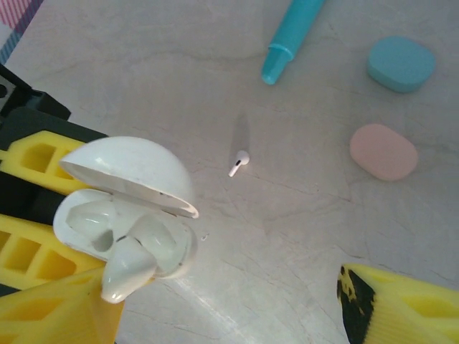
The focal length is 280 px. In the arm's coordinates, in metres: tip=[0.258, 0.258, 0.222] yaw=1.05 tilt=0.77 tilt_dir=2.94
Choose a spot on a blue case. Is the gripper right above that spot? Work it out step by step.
Blue case: pixel (401, 63)
Where the gripper would land: (290, 257)
Offset right in the picture ≈ 0.120 m
Offset up in the picture ≈ 0.178 m
Picture right, in the arm's axes = (cos(yaw), sin(yaw)) = (cos(1.05), sin(1.05)) = (0.498, 0.867)
Picture up, in the arm's axes = (-sin(yaw), cos(yaw)) = (-0.867, 0.498)
Move = offset right × picture right + offset up × picture up = 0.120 × (0.498, 0.867) + 0.178 × (-0.867, 0.498) = (-0.095, 0.193) m
New position = tip + move = (0.258, 0.258) + (-0.095, 0.193) = (0.163, 0.451) m
Distance to move = √((-0.095)² + 0.193²) = 0.215 m
Lined up (within 0.02 m)? 0.215 ≥ 0.02, so no
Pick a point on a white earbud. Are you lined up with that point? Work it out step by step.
White earbud: pixel (129, 264)
Where the gripper would land: (290, 257)
Offset right in the picture ≈ -0.023 m
Offset up in the picture ≈ 0.005 m (measured parallel to the ground, though from here the point appears below the landing spot)
Picture right, in the arm's axes = (cos(yaw), sin(yaw)) = (cos(1.05), sin(1.05)) = (0.498, 0.867)
Picture up, in the arm's axes = (-sin(yaw), cos(yaw)) = (-0.867, 0.498)
Move = offset right × picture right + offset up × picture up = -0.023 × (0.498, 0.867) + 0.005 × (-0.867, 0.498) = (-0.016, -0.017) m
New position = tip + move = (0.258, 0.258) + (-0.016, -0.017) = (0.242, 0.241) m
Distance to move = √((-0.016)² + (-0.017)²) = 0.023 m
Lined up (within 0.02 m)? 0.023 ≥ 0.02, so no
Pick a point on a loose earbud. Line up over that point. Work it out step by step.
Loose earbud: pixel (239, 159)
Where the gripper would land: (290, 257)
Offset right in the picture ≈ -0.048 m
Offset up in the picture ≈ 0.106 m
Picture right, in the arm's axes = (cos(yaw), sin(yaw)) = (cos(1.05), sin(1.05)) = (0.498, 0.867)
Picture up, in the arm's axes = (-sin(yaw), cos(yaw)) = (-0.867, 0.498)
Move = offset right × picture right + offset up × picture up = -0.048 × (0.498, 0.867) + 0.106 × (-0.867, 0.498) = (-0.116, 0.011) m
New position = tip + move = (0.258, 0.258) + (-0.116, 0.011) = (0.142, 0.269) m
Distance to move = √((-0.116)² + 0.011²) = 0.117 m
Lined up before moving (within 0.02 m)? 0.117 ≥ 0.02, so no
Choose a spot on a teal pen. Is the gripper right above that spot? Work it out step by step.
Teal pen: pixel (290, 32)
Where the gripper would land: (290, 257)
Offset right in the picture ≈ 0.020 m
Offset up in the picture ≈ 0.237 m
Picture right, in the arm's axes = (cos(yaw), sin(yaw)) = (cos(1.05), sin(1.05)) = (0.498, 0.867)
Picture up, in the arm's axes = (-sin(yaw), cos(yaw)) = (-0.867, 0.498)
Move = offset right × picture right + offset up × picture up = 0.020 × (0.498, 0.867) + 0.237 × (-0.867, 0.498) = (-0.196, 0.135) m
New position = tip + move = (0.258, 0.258) + (-0.196, 0.135) = (0.062, 0.393) m
Distance to move = √((-0.196)² + 0.135²) = 0.238 m
Lined up (within 0.02 m)? 0.238 ≥ 0.02, so no
